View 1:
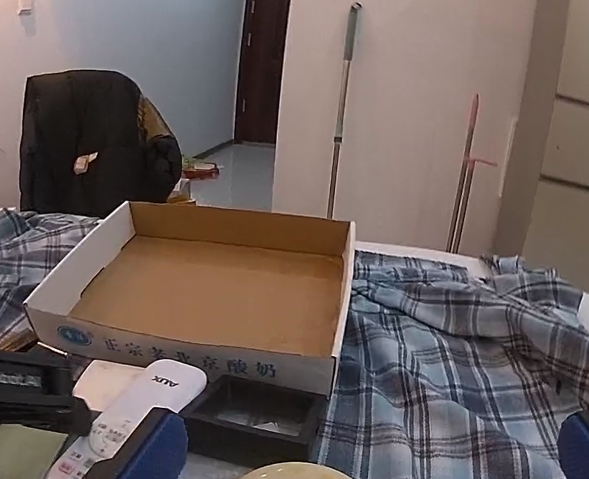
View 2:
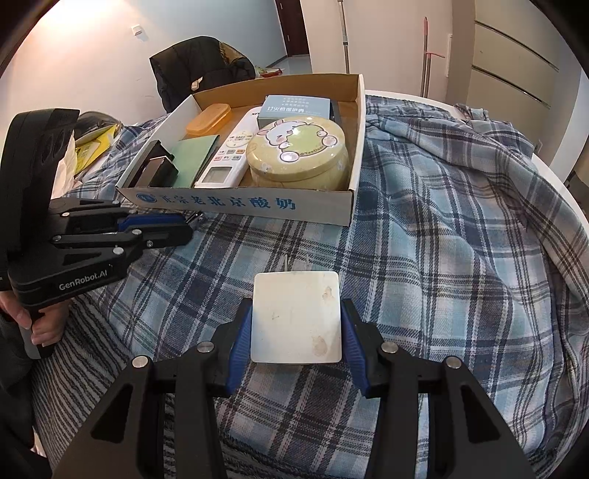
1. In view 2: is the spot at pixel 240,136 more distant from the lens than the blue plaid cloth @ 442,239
yes
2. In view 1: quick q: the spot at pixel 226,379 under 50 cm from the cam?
yes
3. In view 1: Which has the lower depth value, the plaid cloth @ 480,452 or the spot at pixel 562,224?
the plaid cloth @ 480,452
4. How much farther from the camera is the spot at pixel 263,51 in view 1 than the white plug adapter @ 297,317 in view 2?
412 cm
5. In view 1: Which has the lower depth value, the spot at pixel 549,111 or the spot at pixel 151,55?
the spot at pixel 549,111
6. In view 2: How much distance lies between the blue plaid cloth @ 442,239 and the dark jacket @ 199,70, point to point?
151 cm
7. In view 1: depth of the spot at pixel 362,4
153 cm
